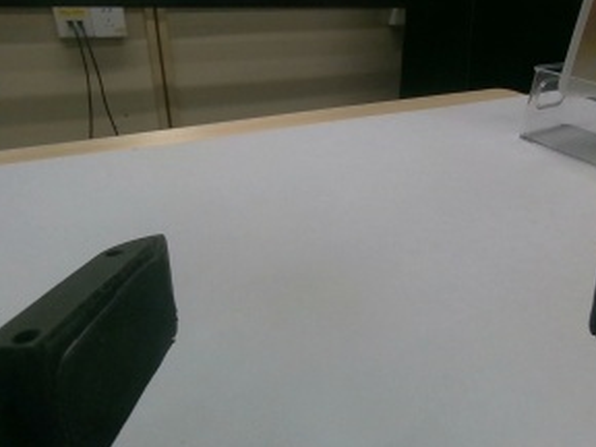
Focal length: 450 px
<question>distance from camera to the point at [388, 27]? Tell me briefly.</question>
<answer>The estimated depth of the point at [388, 27] from the camera is 1.82 m.</answer>
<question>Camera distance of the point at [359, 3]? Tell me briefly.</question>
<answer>The point at [359, 3] lies at roughly 1.29 m from the camera.</answer>
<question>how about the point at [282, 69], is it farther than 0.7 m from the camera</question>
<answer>yes</answer>
